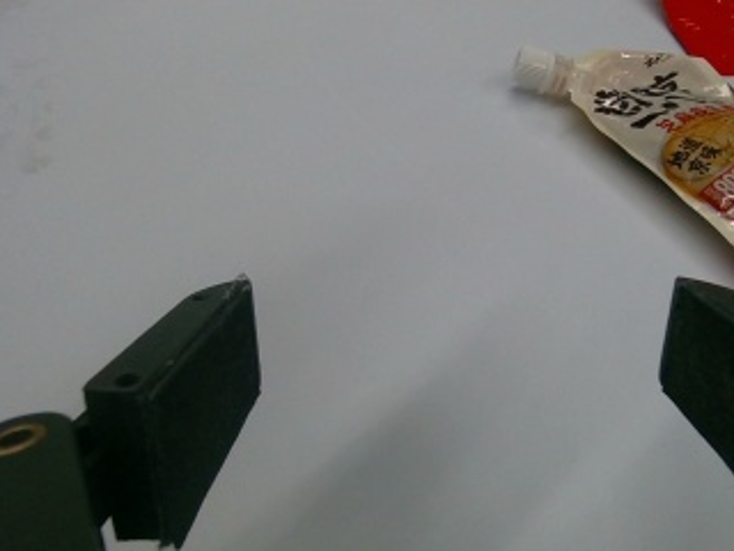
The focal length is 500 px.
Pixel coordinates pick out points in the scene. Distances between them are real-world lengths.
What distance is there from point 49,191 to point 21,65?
0.377ft

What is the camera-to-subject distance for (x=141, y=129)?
247 millimetres

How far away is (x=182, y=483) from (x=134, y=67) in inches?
10.72

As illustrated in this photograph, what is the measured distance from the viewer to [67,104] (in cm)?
26.2

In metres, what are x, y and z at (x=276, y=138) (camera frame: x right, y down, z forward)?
(-0.042, -0.064, 0.236)

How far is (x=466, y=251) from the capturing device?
188 mm

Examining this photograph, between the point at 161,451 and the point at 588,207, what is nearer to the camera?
the point at 161,451

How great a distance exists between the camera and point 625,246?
18.4 centimetres

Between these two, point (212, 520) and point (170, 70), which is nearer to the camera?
point (212, 520)

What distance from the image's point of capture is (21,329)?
0.591 feet

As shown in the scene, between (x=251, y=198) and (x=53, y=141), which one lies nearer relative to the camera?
(x=251, y=198)

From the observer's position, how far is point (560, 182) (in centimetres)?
20.8

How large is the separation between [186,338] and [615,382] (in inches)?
5.22

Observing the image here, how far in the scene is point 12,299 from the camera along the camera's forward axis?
7.43 inches

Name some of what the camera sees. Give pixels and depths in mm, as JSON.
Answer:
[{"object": "pouch", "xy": [712, 148], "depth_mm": 189}]

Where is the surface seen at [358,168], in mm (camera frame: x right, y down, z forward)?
(-3, -47, 221)

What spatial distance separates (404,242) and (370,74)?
0.119 metres

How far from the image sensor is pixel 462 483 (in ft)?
0.453
